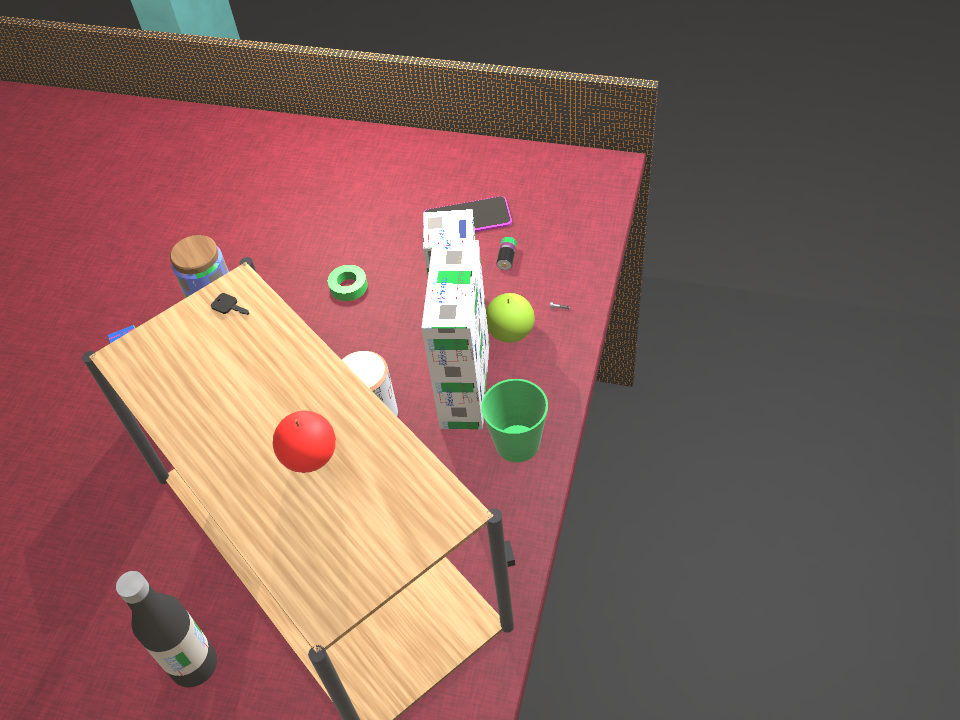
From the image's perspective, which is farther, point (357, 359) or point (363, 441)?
point (357, 359)

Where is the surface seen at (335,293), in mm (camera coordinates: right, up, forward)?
(-228, 105, 1617)

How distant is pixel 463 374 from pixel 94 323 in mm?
660

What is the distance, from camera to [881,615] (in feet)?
6.44

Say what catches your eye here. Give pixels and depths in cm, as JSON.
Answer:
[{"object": "box", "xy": [456, 333], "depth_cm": 128.5}]

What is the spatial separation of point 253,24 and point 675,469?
6.785 feet

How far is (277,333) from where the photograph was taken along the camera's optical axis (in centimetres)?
122.0

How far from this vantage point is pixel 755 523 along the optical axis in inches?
82.68

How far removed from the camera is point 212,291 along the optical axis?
4.162 ft

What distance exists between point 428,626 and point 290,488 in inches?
12.00

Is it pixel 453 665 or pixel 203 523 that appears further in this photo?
pixel 203 523

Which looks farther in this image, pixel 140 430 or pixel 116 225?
pixel 116 225

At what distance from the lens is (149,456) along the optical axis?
1383 millimetres

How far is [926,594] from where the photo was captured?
78.05 inches

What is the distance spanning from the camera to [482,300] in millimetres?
1432

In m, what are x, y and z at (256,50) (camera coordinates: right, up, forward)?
(-0.397, 0.550, 1.817)

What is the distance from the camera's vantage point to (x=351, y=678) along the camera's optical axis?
1243 mm

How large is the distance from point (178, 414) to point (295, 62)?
884 millimetres
